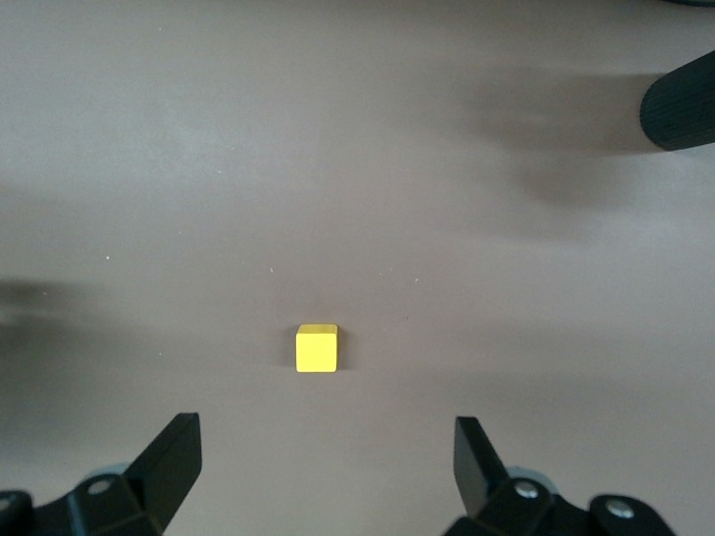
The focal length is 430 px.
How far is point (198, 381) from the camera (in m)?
0.591
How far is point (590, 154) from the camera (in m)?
0.543
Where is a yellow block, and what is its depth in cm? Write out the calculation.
Position in the image: (317, 347)
Edges: (295, 347), (337, 347)
Apparent size = 337 - 295 = 42 px
Actual size ≈ 5.2 cm
Depth = focal length · actual size / apparent size = 430 · 5.2 / 42 = 53.2 cm
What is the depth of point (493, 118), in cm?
54.0
